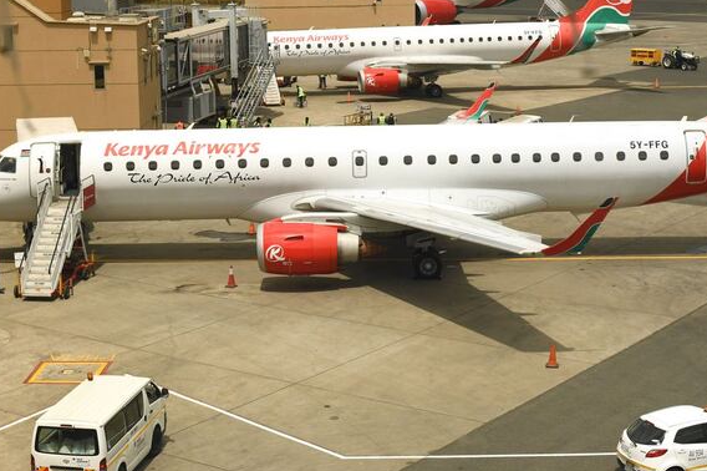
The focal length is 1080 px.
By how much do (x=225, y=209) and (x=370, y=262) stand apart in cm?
544

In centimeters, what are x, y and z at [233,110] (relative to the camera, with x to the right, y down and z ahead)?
(-672, -701, 6067)

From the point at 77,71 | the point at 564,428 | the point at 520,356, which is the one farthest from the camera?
the point at 77,71

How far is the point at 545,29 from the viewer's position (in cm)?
7288

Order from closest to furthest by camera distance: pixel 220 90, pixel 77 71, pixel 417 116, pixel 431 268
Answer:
pixel 431 268, pixel 77 71, pixel 417 116, pixel 220 90

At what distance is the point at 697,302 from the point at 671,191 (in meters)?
5.61

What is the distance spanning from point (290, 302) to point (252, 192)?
16.6 feet

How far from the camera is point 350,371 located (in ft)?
94.1

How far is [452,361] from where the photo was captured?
2918cm

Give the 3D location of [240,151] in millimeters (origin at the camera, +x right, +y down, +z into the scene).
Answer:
(-3912, -2926, 37725)

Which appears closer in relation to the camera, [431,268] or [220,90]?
[431,268]

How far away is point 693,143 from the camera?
37.2m

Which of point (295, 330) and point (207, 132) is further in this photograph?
point (207, 132)

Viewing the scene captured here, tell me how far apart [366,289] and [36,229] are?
11294 millimetres

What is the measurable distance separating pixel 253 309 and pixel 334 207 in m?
4.65

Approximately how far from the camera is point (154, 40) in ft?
164

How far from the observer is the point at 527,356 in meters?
29.4

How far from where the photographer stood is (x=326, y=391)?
1081 inches

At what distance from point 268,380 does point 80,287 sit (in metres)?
10.9

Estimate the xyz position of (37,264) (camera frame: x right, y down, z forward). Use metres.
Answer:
(-10.29, 0.94, 35.89)

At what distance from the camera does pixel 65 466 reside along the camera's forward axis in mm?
21724

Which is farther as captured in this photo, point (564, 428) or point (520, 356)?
point (520, 356)

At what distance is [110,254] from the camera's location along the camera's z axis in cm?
4045
